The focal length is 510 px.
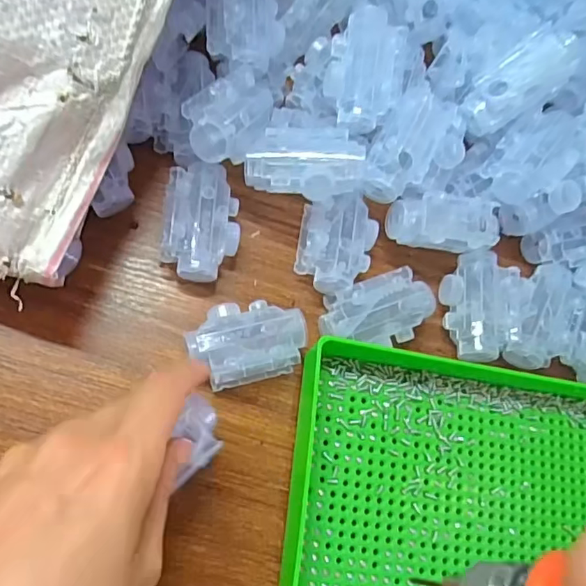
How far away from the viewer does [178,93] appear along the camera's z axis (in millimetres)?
329

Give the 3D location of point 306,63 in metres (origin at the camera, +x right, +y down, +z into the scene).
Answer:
(0.008, -0.155, 0.368)

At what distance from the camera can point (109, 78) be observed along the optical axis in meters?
0.25

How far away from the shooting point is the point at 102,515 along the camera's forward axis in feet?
0.53

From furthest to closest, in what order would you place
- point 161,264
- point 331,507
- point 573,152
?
point 573,152
point 161,264
point 331,507

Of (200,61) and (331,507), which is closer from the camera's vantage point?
(331,507)

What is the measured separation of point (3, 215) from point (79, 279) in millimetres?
76

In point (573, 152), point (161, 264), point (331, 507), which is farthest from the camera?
point (573, 152)

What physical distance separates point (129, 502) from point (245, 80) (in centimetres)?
24.9

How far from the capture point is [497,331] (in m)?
0.33

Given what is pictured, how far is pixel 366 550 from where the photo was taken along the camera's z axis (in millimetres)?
284

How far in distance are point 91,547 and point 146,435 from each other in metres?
0.04

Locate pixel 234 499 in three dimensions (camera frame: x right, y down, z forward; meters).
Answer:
(-0.034, 0.120, 0.285)

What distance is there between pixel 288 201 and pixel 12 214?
0.18 meters

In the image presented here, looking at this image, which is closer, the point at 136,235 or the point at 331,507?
the point at 331,507

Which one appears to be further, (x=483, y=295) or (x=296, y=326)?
(x=483, y=295)

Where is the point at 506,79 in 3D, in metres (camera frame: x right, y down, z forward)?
(0.128, -0.128, 0.339)

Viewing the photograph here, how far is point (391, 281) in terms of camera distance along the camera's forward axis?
1.054 ft

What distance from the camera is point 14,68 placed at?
221 mm

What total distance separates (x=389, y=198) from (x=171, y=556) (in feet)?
0.82

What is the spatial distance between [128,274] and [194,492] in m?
0.14

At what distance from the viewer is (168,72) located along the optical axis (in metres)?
0.32

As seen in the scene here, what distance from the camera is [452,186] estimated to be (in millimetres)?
364
